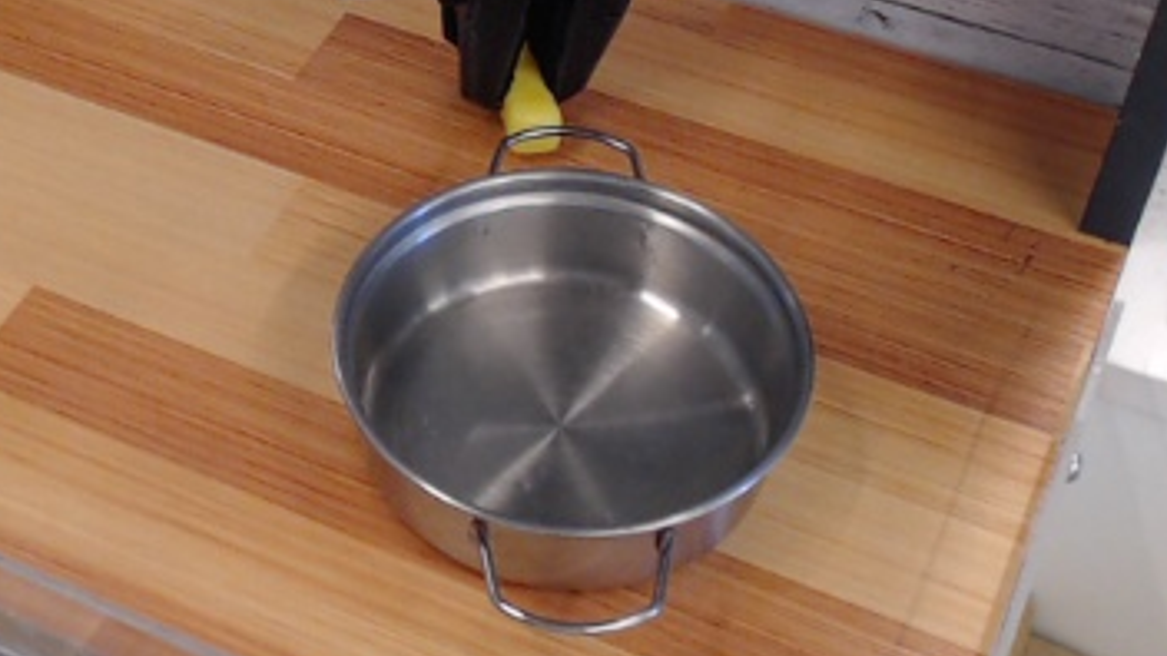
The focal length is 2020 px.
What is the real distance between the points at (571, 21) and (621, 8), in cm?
1.4
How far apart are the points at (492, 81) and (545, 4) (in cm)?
2.8
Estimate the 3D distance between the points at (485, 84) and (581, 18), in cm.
3.0
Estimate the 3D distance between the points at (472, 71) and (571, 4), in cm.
2.9
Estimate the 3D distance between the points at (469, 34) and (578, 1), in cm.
2.8
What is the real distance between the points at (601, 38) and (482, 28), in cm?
3.2
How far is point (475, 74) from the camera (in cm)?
48.5
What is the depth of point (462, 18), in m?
0.469
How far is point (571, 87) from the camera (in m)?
0.499
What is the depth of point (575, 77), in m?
0.495
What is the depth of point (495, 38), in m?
0.475
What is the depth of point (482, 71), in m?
0.485
